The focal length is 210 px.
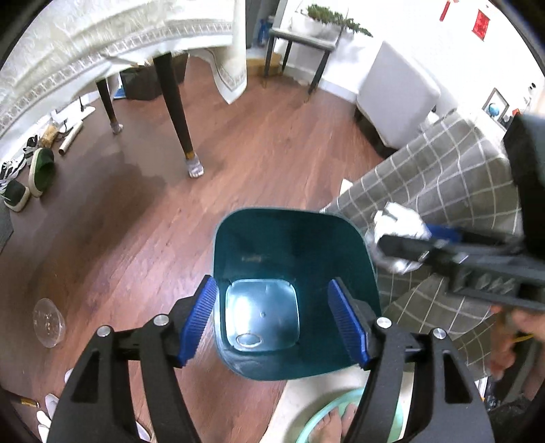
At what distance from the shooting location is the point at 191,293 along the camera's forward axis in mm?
469

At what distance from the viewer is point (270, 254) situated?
1.389 feet

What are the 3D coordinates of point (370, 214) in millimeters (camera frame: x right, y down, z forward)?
(203, -23, 393)

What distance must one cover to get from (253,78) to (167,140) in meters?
0.962

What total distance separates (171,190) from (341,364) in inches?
25.07

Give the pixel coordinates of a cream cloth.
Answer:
(102, 41)

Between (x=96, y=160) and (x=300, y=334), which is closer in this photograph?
(x=300, y=334)

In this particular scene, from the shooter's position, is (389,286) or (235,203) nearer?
(389,286)

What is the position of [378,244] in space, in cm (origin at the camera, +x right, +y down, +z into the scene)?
(7.6, 1.4, 13.4)

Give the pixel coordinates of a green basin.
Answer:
(316,419)

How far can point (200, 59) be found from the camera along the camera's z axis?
4.709ft

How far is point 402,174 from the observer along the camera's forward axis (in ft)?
0.992

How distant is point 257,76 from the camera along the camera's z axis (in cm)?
130.7

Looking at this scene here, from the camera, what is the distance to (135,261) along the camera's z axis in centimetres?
46.8

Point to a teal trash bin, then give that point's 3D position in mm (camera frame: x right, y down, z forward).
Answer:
(292,245), at (41, 39, 395)

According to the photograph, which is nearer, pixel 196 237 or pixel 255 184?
pixel 196 237

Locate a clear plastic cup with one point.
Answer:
(47,321)

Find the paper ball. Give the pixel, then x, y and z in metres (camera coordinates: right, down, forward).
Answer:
(400, 226), at (0.094, 0.001, 0.132)

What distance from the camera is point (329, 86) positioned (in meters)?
1.391

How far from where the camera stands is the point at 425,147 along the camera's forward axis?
0.248 metres

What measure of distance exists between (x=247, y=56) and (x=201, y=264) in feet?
6.937

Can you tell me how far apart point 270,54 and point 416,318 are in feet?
4.747

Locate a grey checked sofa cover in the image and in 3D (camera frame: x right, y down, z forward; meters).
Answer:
(442, 184), at (0.224, -0.053, 0.201)
